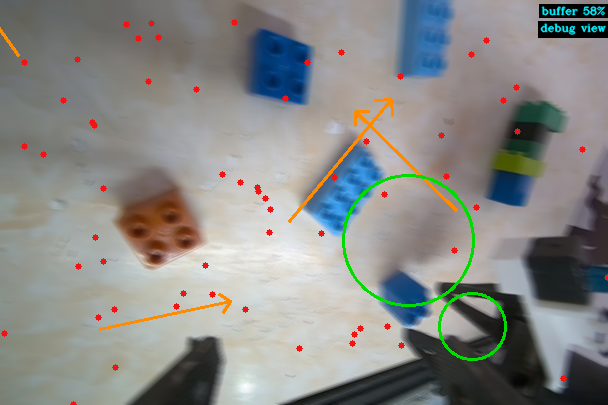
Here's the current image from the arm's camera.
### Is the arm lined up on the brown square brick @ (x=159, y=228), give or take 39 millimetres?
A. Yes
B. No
B

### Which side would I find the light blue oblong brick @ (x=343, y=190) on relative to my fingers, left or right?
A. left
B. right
B

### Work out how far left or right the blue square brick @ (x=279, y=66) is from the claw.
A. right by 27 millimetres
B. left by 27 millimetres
B

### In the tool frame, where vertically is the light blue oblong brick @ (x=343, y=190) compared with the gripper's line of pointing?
Up by 15 millimetres.

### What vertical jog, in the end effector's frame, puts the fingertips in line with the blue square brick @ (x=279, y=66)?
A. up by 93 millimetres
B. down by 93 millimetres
A

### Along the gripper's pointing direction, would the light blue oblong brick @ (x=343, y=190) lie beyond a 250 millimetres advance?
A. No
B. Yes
A

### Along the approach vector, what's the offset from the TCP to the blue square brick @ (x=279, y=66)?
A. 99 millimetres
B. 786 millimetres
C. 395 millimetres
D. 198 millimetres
A

